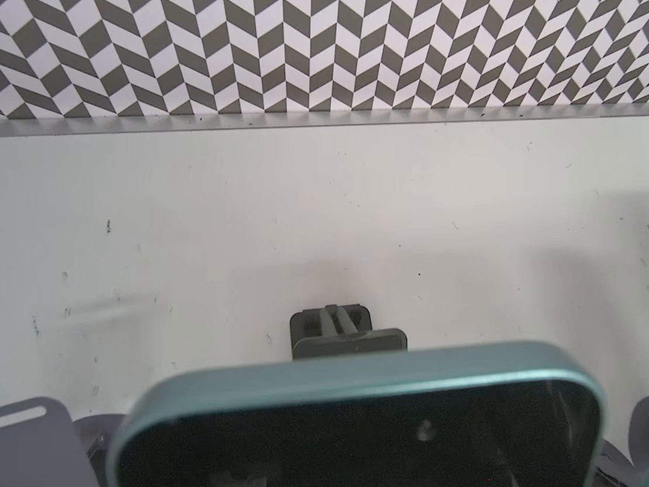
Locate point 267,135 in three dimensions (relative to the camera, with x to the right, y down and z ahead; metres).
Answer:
(-0.056, -0.104, 0.435)

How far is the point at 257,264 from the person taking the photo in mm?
367

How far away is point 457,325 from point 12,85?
46.2 centimetres

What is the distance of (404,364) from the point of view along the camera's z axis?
63mm

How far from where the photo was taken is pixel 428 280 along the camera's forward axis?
14.58 inches

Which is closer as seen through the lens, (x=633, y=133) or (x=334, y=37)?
(x=334, y=37)

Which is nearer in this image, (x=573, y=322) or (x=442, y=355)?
(x=442, y=355)

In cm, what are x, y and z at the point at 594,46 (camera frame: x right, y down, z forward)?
(31.6, -21.5, 44.9)

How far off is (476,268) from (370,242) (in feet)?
0.35

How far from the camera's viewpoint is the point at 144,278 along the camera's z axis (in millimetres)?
355

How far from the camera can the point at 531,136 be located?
18.27 inches

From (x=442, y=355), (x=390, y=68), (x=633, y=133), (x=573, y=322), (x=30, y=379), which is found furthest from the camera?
(x=633, y=133)

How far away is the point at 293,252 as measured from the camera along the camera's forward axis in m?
0.38

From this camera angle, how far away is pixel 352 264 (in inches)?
14.68

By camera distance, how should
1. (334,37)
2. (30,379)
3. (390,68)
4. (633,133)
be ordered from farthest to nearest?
(633,133), (390,68), (334,37), (30,379)

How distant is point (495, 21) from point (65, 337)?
48.6cm

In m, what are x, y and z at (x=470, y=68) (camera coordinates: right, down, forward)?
(0.171, -0.187, 0.456)

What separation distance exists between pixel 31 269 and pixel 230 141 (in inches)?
8.03

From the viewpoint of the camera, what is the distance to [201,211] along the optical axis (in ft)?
1.27

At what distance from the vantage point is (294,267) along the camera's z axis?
0.37m

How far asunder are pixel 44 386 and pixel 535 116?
586mm

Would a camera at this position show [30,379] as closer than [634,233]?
Yes

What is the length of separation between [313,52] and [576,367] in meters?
0.41
